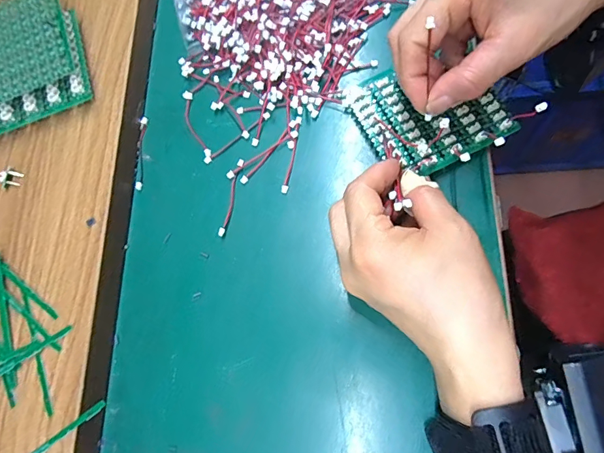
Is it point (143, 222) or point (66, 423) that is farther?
point (143, 222)

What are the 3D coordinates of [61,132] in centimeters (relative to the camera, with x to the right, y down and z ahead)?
(-17.0, -6.7, 30.7)

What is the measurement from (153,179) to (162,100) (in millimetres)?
67

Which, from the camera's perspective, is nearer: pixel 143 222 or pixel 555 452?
pixel 555 452

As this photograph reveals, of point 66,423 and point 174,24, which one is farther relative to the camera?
point 174,24

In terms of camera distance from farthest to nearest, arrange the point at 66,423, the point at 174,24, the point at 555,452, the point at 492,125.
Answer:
1. the point at 174,24
2. the point at 492,125
3. the point at 66,423
4. the point at 555,452

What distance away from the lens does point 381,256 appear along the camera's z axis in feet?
0.66

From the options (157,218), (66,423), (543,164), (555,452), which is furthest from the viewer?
(543,164)

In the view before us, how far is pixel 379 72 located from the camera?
0.31m

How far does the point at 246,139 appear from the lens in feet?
1.02

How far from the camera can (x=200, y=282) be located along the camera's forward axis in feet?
0.94

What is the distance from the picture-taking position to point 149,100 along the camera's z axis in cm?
33.5

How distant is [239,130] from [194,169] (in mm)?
43

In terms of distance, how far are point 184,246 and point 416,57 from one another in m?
0.19

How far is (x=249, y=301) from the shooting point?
281 millimetres

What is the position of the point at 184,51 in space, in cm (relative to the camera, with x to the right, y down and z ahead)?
(-9.2, -13.8, 34.0)

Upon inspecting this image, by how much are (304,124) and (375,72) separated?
64mm

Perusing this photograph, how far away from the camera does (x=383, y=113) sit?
28.8cm

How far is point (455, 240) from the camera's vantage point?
0.672 feet

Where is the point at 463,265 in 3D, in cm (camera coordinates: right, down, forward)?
(7.8, 1.9, 19.9)

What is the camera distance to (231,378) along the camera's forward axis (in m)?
0.27

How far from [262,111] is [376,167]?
4.41 inches

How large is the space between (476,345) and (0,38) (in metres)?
0.37
